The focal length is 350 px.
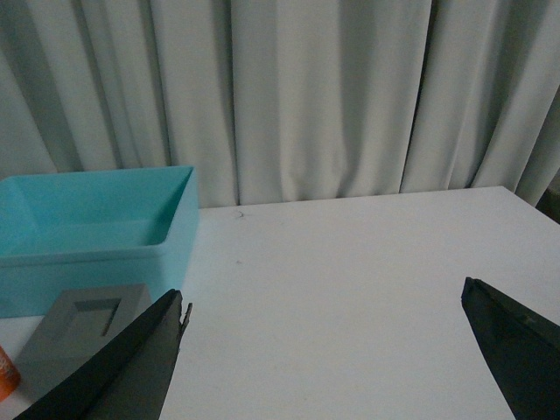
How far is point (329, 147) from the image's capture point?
0.645 meters

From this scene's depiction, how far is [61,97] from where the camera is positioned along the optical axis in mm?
528

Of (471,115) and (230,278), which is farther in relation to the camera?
(471,115)

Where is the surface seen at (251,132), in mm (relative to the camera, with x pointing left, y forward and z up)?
(50, 600, 141)

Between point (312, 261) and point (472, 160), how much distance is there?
0.422 m

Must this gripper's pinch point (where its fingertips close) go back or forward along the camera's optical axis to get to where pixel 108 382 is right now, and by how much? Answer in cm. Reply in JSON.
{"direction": "back", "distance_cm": 3.5}

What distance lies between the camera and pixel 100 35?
0.486 m

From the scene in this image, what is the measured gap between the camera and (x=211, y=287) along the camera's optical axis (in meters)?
0.496

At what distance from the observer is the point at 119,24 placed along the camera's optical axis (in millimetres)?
473

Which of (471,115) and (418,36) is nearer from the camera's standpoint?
(418,36)

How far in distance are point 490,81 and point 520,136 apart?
0.418 ft

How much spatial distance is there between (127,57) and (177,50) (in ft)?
0.235

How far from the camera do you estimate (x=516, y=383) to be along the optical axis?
81 millimetres

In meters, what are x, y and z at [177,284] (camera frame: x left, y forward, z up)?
(0.139, 0.469, -0.095)

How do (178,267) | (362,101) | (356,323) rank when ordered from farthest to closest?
(362,101) > (178,267) > (356,323)

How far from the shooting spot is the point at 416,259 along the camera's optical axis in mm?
540

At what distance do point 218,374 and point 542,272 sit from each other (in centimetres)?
47.9

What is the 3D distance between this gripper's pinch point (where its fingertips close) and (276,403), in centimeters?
29.9

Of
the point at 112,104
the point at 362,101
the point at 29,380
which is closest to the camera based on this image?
the point at 29,380

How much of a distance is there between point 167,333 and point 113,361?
0.059 feet

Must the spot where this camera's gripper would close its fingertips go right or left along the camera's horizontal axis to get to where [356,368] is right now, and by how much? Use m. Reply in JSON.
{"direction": "right", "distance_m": 0.076}

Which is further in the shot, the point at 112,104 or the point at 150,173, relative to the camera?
the point at 150,173

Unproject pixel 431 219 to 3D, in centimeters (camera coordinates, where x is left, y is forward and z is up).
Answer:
(-27.8, 63.8, -0.9)

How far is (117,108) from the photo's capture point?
1.816 ft

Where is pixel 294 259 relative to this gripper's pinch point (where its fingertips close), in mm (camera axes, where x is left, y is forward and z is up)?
(-14, 447, -48)

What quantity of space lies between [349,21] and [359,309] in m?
0.429

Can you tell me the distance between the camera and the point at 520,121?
635 mm
